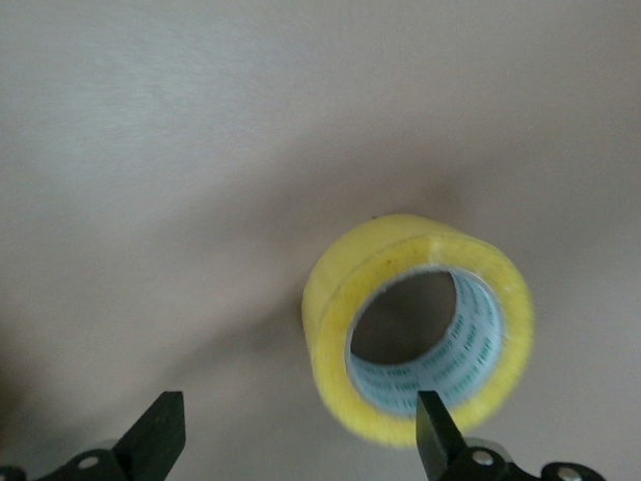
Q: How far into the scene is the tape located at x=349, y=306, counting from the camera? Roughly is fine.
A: Roughly 17 cm
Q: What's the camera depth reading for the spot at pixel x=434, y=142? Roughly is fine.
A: Roughly 21 cm
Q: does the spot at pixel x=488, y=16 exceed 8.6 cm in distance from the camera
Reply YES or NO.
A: YES
